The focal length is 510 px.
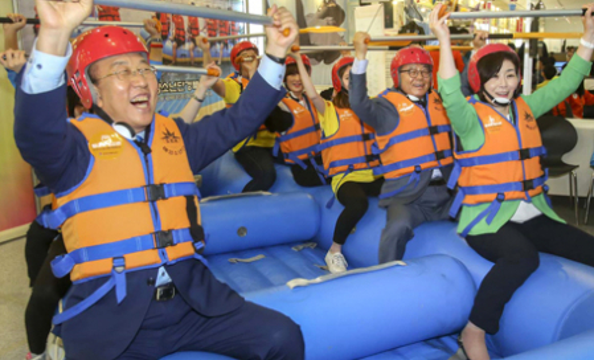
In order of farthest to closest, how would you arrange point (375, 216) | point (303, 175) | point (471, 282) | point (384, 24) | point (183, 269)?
point (384, 24) > point (303, 175) > point (375, 216) > point (471, 282) > point (183, 269)

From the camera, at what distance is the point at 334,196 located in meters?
3.18

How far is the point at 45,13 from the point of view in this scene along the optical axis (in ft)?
3.84

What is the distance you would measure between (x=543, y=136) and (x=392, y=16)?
426 cm

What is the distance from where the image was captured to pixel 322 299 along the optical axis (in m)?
1.76

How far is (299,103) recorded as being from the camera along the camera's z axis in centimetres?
385

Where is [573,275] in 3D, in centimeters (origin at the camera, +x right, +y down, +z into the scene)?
(95, 33, 171)

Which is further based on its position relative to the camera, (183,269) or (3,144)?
(3,144)

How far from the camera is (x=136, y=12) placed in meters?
5.11

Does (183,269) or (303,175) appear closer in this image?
(183,269)

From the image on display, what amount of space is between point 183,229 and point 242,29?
219 inches

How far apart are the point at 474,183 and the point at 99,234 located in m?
1.42

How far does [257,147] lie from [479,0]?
18.4 meters

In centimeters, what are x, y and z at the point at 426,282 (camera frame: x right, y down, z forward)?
(48, 38, 187)

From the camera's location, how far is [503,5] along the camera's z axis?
2139 centimetres

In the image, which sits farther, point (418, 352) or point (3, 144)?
point (3, 144)

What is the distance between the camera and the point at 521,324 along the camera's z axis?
175 cm

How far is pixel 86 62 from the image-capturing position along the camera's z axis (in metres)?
1.51

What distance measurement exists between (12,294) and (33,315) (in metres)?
1.40

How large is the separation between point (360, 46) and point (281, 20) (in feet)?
2.75

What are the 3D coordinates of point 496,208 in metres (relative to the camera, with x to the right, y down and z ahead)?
(0.81, 0.11, 2.02)

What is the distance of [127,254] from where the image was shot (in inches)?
56.4

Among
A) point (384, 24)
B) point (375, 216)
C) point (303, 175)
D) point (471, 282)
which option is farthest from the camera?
point (384, 24)
